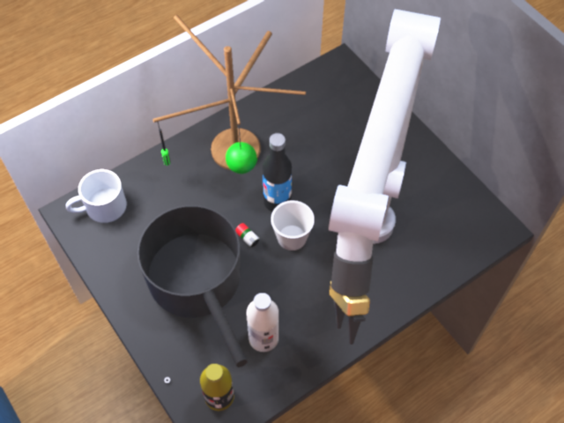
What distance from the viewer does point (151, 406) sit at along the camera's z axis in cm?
220.8

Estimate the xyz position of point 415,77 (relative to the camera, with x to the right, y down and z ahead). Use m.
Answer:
(0.220, -0.220, 1.286)

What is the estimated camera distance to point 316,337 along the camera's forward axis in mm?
1556

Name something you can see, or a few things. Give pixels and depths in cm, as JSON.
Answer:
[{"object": "bottle", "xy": [277, 174], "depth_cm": 157.5}]

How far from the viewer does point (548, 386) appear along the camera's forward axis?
7.358 feet

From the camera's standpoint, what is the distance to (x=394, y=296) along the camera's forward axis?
160.1 cm

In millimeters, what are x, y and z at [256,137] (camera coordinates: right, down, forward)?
(-60, -169, 1785)

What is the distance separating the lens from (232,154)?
160.8 centimetres

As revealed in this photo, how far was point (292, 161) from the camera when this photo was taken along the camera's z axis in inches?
69.65

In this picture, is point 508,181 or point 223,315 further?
point 508,181

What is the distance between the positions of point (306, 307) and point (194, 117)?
26.25 inches

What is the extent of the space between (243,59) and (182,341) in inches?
29.99

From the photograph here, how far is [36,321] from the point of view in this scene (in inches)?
92.03

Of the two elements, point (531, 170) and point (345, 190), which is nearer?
point (345, 190)

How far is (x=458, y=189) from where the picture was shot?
173.4 centimetres

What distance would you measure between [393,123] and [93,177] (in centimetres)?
73.1

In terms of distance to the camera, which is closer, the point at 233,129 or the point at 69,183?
the point at 233,129

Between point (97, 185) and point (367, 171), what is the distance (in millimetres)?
732
